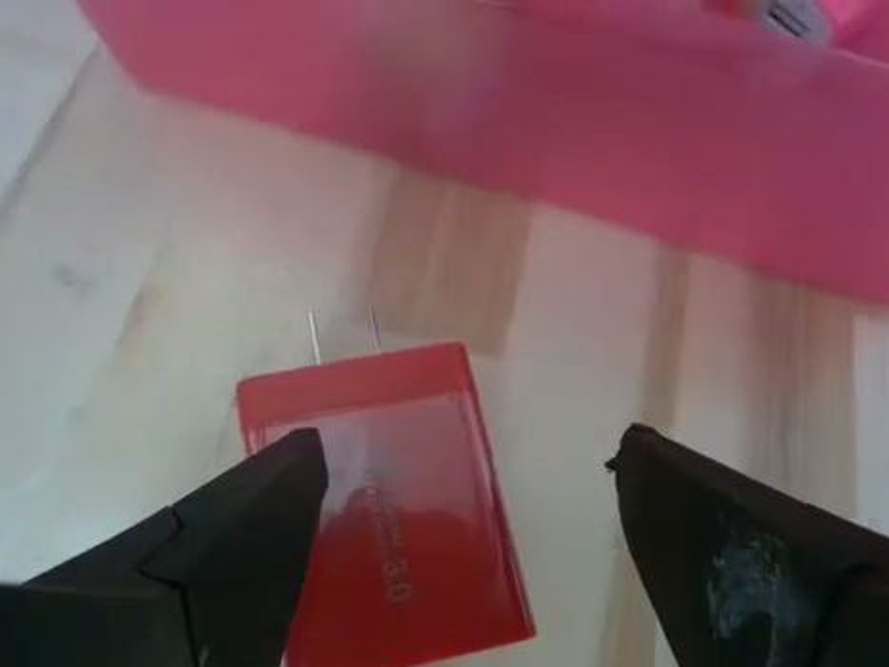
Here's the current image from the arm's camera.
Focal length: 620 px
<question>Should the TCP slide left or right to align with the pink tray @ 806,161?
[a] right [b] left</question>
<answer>[a] right</answer>
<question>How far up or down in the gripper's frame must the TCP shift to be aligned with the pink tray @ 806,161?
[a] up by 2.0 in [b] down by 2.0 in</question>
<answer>[a] up by 2.0 in</answer>
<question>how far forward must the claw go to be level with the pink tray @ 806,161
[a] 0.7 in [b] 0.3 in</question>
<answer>[a] 0.7 in</answer>
